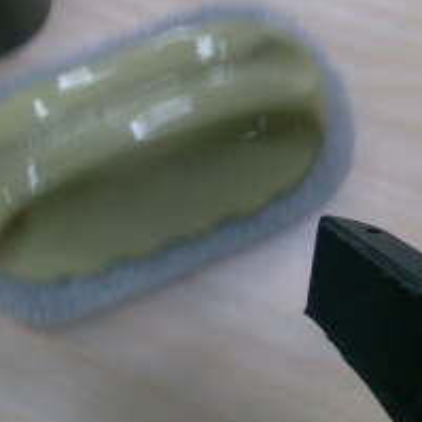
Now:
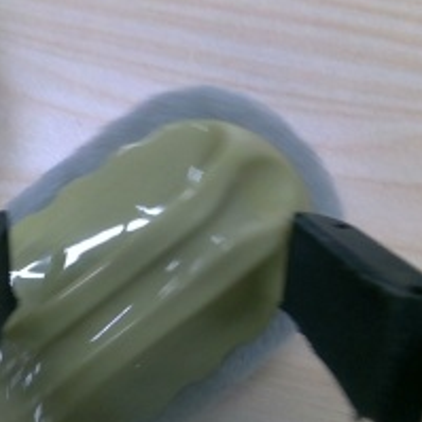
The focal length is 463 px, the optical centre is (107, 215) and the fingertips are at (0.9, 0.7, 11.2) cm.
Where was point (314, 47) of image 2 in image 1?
[340, 0]
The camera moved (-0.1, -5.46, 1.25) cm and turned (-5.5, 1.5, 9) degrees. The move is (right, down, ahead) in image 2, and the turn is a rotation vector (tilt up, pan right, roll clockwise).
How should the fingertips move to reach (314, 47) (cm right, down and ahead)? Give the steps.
Same point in image 1: (340, 0)
Lens distortion: small
Corrected for the turn = (340, 0) rotated by (5.5, -1.5, -9) degrees = (296, -89)
Shift in y = -89 - 47 = -136 px
Pixels from centre = -89 - 215 = -304 px
Depth = (focal length * move down - pixels from centre * move ahead) / shift = (463 * (-5.46) - (-304) * 1.25) / (-136) = (-2527.98 - (-380)) / (-136) = -2147.98 / (-136) = 15.8 cm
Right of the camera = (x - centre x) * depth / focal length = (314 - 107) * 15.8 / 463 = 7.1 cm
Down from the camera = (y - centre y) * depth / focal length = (47 - 215) * 15.8 / 463 = -5.7 cm
From the fingertips = (right, down, depth) - fingertips = (7.1, -5.7, 15.8) - (0.9, 0.7, 11.2) = (6.2, -6.4, 4.6) cm
Between the fingers? no
